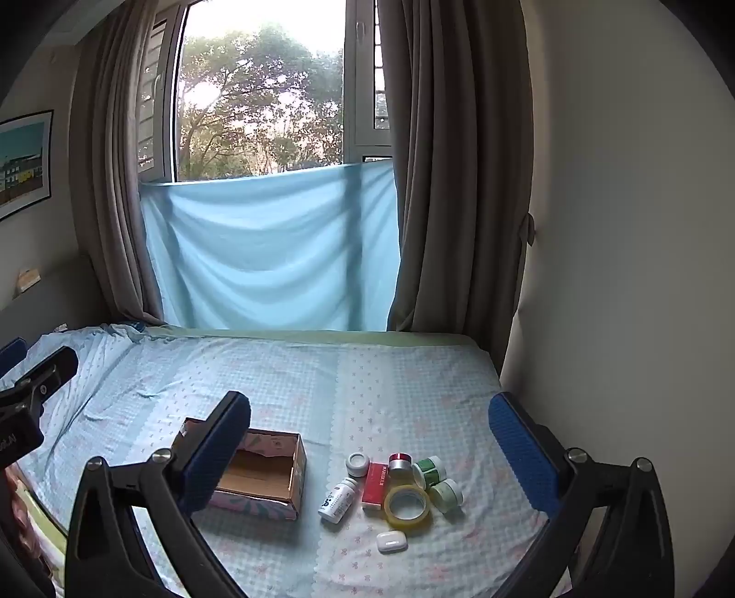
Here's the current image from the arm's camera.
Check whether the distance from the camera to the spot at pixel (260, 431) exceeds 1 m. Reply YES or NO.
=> NO
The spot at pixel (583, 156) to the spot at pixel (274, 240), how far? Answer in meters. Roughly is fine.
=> About 1.18 m.
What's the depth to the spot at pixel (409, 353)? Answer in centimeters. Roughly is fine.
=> Roughly 96 cm from the viewpoint.
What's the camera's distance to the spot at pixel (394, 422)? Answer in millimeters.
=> About 715 mm.
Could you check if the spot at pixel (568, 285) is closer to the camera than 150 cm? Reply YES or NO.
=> YES
